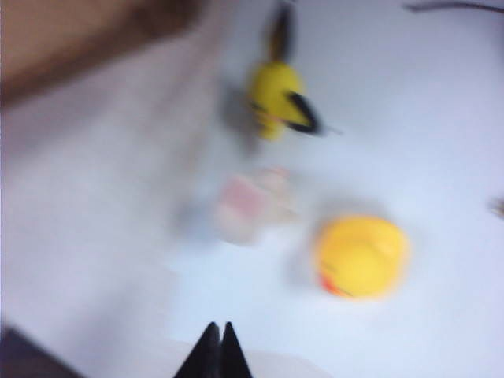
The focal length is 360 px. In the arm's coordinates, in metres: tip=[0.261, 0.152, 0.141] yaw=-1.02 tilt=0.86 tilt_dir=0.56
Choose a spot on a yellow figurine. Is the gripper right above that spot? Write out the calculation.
Yellow figurine: at (361, 250)
Spot straight below the gripper: (244, 315)
Offset right in the image ~ 0.058 m
Offset up in the image ~ 0.033 m
Image right, in the arm's axes = (cos(yaw), sin(yaw)) = (cos(-1.02), sin(-1.02)) = (0.523, -0.852)
Image up, in the arm's axes = (-sin(yaw), cos(yaw)) = (0.852, 0.523)
Move = offset right * image right + offset up * image up = 0.058 * (0.523, -0.852) + 0.033 * (0.852, 0.523) = (0.058, -0.032) m
Goal = tip + move = (0.261, 0.152) + (0.058, -0.032) = (0.319, 0.120) m
Length of the move = sqrt(0.058**2 + (-0.032)**2) = 0.066 m
Lined up (within 0.02 m)? 0.066 >= 0.02, so no
